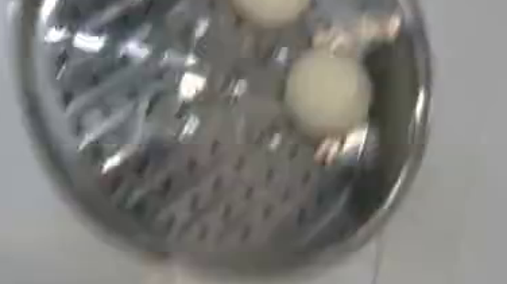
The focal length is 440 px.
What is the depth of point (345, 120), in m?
0.358
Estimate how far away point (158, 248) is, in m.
0.317
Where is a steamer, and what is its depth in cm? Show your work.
Location: (100, 191)
Opposite edges: (27, 114), (426, 114)
Size in the image = 426 - 27 = 399 px
Real size ~ 28.6 cm
Depth = focal length * real size / size in the image = 440 * 28.6 / 399 = 31.5 cm
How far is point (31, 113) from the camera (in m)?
0.275
